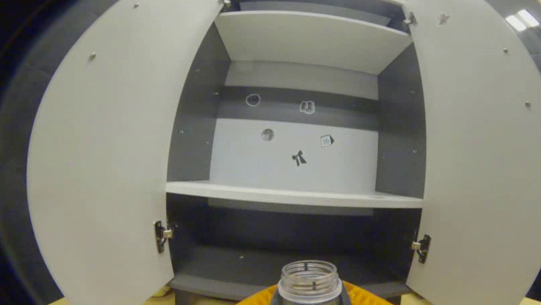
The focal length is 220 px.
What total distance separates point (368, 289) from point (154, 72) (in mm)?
582

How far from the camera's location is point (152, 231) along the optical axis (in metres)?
0.291

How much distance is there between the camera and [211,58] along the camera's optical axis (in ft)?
1.693

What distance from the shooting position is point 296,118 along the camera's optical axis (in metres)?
0.652

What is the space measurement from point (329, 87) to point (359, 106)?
122 mm

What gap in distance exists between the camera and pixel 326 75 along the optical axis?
666mm

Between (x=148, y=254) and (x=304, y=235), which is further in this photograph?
(x=304, y=235)

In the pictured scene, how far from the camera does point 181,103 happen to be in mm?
411

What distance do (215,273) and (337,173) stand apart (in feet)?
1.534

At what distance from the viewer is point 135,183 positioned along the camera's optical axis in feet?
0.875

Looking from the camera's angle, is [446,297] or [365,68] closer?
[446,297]

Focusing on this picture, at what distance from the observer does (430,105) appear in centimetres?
33.6

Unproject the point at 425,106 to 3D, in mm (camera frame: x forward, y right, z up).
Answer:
(355, 316, 122)

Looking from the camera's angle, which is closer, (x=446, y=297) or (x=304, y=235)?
(x=446, y=297)

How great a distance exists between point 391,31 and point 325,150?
443 millimetres

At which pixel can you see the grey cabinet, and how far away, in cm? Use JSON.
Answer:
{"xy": [298, 152], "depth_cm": 64.1}

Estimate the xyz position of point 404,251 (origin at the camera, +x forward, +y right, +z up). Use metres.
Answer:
(0.342, 0.277, -0.236)

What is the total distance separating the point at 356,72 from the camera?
66.4 cm
